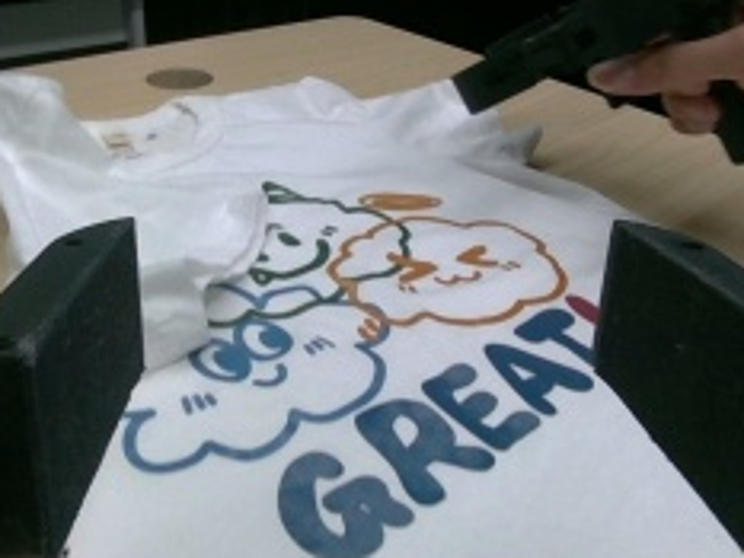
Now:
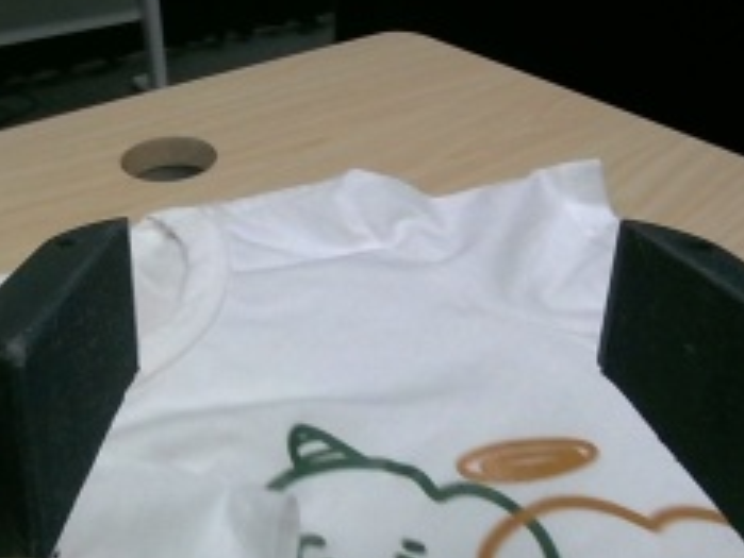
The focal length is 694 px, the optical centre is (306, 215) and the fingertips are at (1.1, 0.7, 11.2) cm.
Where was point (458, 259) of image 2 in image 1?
[372, 122]
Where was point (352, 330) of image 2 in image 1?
[303, 152]
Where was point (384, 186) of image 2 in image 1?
[328, 88]
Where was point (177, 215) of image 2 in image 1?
[190, 99]
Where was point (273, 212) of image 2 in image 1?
[253, 100]
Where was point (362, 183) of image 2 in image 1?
[313, 84]
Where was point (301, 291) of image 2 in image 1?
[271, 135]
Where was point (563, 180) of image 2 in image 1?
[448, 90]
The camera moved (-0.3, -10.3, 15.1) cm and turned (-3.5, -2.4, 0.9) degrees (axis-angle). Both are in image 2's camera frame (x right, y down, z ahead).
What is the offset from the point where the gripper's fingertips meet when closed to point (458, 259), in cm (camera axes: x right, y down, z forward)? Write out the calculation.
In image 1: (372, 122)
Lens distortion: small
Without the rotation = (372, 122) rotated by (3.5, 2.4, -0.9) degrees = (400, 77)
Parallax in y = 77 - 259 = -182 px
Pixels from centre = 77 - 215 = -138 px
Depth = (focal length · move down - pixels from centre · move ahead) / parallax = (694 · (-10.3) - (-138) · 15.1) / (-182) = (-7148.2 - (-2083.8)) / (-182) = -5064.4 / (-182) = 27.8 cm
Right of the camera = (x - centre x) · depth / focal length = (458 - 306) · 27.8 / 694 = 6.1 cm
Down from the camera = (y - centre y) · depth / focal length = (259 - 215) · 27.8 / 694 = 1.8 cm
Offset = (right, down, depth) - fingertips = (6.1, 1.8, 27.8) - (1.1, 0.7, 11.2) = (5.0, 1.1, 16.6) cm
Between the fingers? no
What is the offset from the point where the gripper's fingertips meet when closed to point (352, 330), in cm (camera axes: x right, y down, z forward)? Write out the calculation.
In image 1: (303, 152)
Lens distortion: small
Without the rotation = (303, 152) rotated by (3.5, 2.4, -0.9) degrees = (331, 109)
Parallax in y = 109 - 330 = -221 px
Pixels from centre = 109 - 215 = -106 px
Depth = (focal length · move down - pixels from centre · move ahead) / parallax = (694 · (-10.3) - (-106) · 15.1) / (-221) = (-7148.2 - (-1600.6)) / (-221) = -5547.6 / (-221) = 25.1 cm
Right of the camera = (x - centre x) · depth / focal length = (352 - 306) · 25.1 / 694 = 1.7 cm
Down from the camera = (y - centre y) · depth / focal length = (330 - 215) · 25.1 / 694 = 4.2 cm
Offset = (right, down, depth) - fingertips = (1.7, 4.2, 25.1) - (1.1, 0.7, 11.2) = (0.6, 3.5, 13.9) cm
Between the fingers? no
